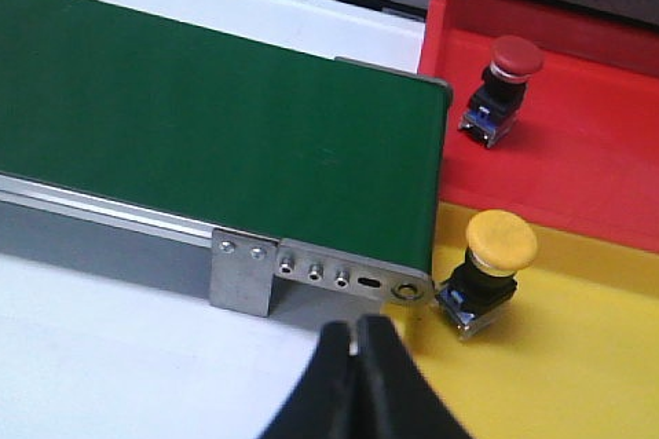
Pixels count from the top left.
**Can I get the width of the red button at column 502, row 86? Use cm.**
That'd be about 3.4 cm.

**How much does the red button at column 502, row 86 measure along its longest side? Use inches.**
Probably 3.1 in.

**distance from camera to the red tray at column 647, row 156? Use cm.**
Somewhere near 52.8 cm.

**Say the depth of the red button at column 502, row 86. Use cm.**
I'd estimate 46.8 cm.

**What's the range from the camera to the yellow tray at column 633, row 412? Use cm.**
Looks like 38.0 cm.

